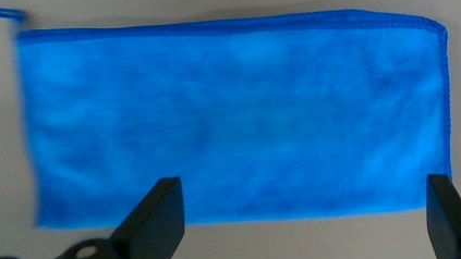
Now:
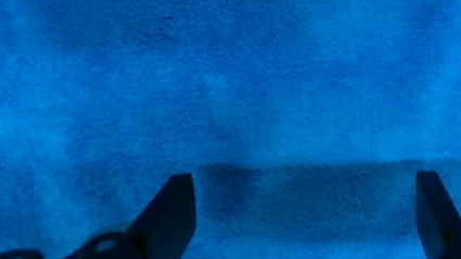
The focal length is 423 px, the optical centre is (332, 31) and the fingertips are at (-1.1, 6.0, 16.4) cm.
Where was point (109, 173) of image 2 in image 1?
[138, 133]
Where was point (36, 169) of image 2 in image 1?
[99, 131]
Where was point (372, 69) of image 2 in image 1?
[270, 77]
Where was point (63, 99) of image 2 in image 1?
[114, 95]
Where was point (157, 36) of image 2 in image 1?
[161, 63]
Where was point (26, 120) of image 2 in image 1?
[96, 106]
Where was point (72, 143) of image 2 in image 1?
[118, 117]
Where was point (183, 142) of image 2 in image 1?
[176, 116]
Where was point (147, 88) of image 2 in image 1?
[156, 89]
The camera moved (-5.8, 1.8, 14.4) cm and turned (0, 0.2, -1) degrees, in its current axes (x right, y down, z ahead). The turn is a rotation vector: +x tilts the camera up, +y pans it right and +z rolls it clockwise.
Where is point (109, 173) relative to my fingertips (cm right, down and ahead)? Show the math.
In image 1: (138, 133)
Lens distortion: small
Corrected for the turn = (138, 133) rotated by (0, -0.2, 1) degrees = (134, 130)
Shift in y = 130 - 173 = -43 px
Pixels from centre = 130 - 31 = 99 px
Depth = (focal length · move down - pixels from centre · move ahead) / shift = (423 · 1.8 - 99 · 14.4) / (-43) = (761.4 - 1425.6) / (-43) = -664.2 / (-43) = 15.4 cm
Right of the camera = (x - centre x) · depth / focal length = (109 - 332) · 15.4 / 423 = -8.1 cm
Down from the camera = (y - centre y) · depth / focal length = (173 - 31) · 15.4 / 423 = 5.2 cm
Offset = (right, down, depth) - fingertips = (-8.1, 5.2, 15.4) - (-1.1, 6.0, 16.4) = (-7.0, -0.8, -1.0) cm
Between the fingers? no
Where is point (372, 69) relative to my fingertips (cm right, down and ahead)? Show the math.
In image 1: (270, 77)
Lens distortion: small
Corrected for the turn = (270, 77) rotated by (0, -0.2, 1) degrees = (268, 76)
Shift in x = 268 - 372 = -104 px
Pixels from centre = 268 - 332 = -64 px
Depth = (focal length · move right - pixels from centre · move ahead) / shift = (423 · (-5.8) - (-64) · 14.4) / (-104) = (-2453.4 - (-921.6)) / (-104) = -1531.8 / (-104) = 14.7 cm
Right of the camera = (x - centre x) · depth / focal length = (372 - 332) · 14.7 / 423 = 1.4 cm
Down from the camera = (y - centre y) · depth / focal length = (69 - 31) · 14.7 / 423 = 1.3 cm
Offset = (right, down, depth) - fingertips = (1.4, 1.3, 14.7) - (-1.1, 6.0, 16.4) = (2.5, -4.7, -1.7) cm
Between the fingers? no
